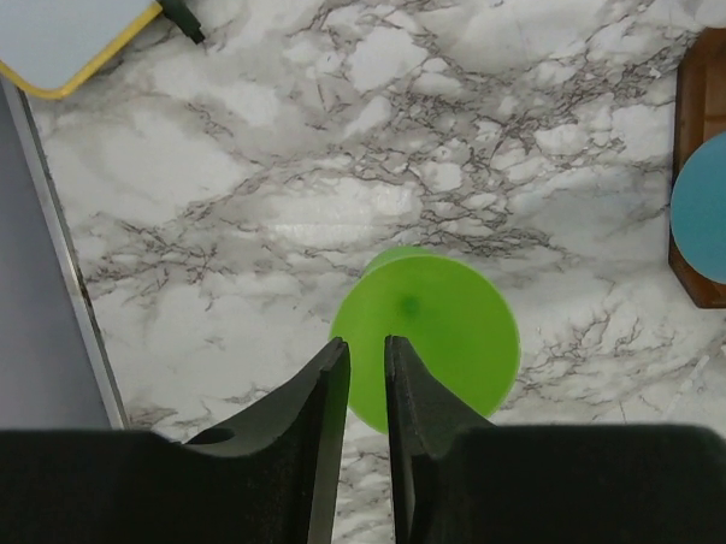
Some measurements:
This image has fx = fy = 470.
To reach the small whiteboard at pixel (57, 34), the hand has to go left.
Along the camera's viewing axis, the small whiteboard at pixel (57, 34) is 30.2 cm out.
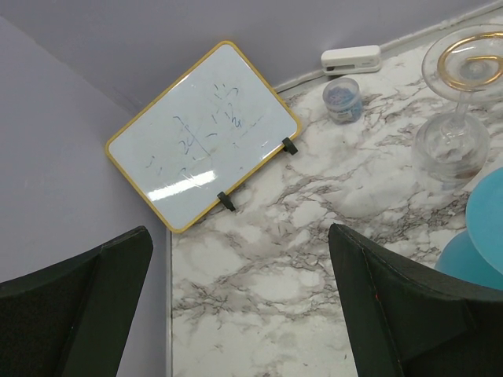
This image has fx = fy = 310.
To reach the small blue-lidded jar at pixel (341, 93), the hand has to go right.
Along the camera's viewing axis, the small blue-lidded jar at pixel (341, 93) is 50.0 cm out.
